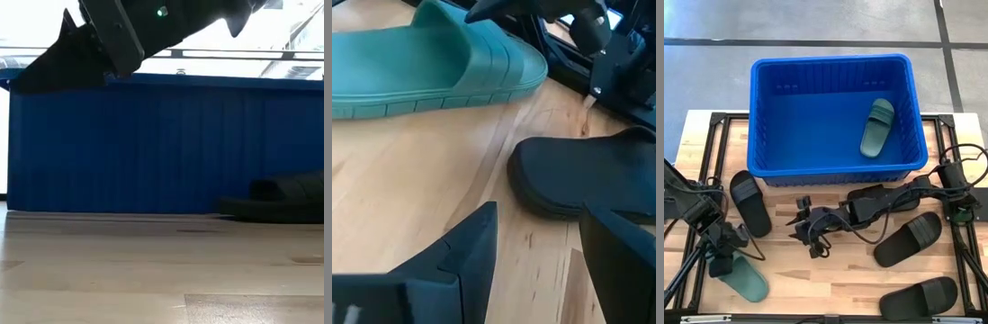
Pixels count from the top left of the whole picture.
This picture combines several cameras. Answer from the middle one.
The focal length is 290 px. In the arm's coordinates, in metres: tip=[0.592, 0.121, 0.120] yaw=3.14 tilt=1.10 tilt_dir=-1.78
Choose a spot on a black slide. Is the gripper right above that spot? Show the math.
Black slide: at (617, 175)
Where the gripper would land: (457, 303)
Gap right in the picture ≈ 0.145 m
Gap up in the picture ≈ 0.129 m
Picture right, in the arm's axes = (cos(yaw), sin(yaw)) = (cos(3.14), sin(3.14)) = (-1.000, 0.002)
Picture up, in the arm's axes = (-sin(yaw), cos(yaw)) = (-0.002, -1.000)
Move = gap right * picture right + gap up * picture up = 0.145 * (-1.000, 0.002) + 0.129 * (-0.002, -1.000) = (-0.145, -0.129) m
New position = tip + move = (0.592, 0.121) + (-0.145, -0.129) = (0.447, -0.008) m
Distance to move = sqrt((-0.145)^2 + (-0.129)^2) = 0.194 m
Lined up (within 0.02 m)? 0.194 >= 0.02, so no
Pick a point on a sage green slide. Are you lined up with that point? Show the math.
Sage green slide: at (401, 59)
Where the gripper would land: (457, 303)
Gap right in the picture ≈ -0.091 m
Gap up in the picture ≈ 0.216 m
Picture right, in the arm's axes = (cos(yaw), sin(yaw)) = (cos(3.14), sin(3.14)) = (-1.000, 0.002)
Picture up, in the arm's axes = (-sin(yaw), cos(yaw)) = (-0.002, -1.000)
Move = gap right * picture right + gap up * picture up = -0.091 * (-1.000, 0.002) + 0.216 * (-0.002, -1.000) = (0.091, -0.216) m
New position = tip + move = (0.592, 0.121) + (0.091, -0.216) = (0.683, -0.095) m
Distance to move = sqrt(0.091^2 + (-0.216)^2) = 0.234 m
Lined up (within 0.02 m)? 0.234 >= 0.02, so no
